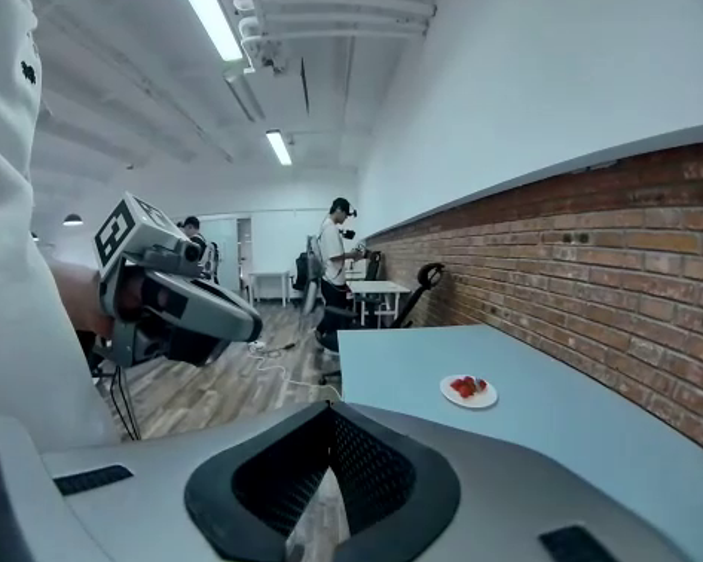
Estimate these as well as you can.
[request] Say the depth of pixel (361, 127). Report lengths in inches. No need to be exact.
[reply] around 123 in
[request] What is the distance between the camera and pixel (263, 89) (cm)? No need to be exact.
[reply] around 218 cm
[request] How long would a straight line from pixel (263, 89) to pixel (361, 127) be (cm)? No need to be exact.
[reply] around 154 cm
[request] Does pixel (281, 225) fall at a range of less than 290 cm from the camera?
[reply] no
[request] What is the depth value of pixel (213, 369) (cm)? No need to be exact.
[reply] around 192 cm
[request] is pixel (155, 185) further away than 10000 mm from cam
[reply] no
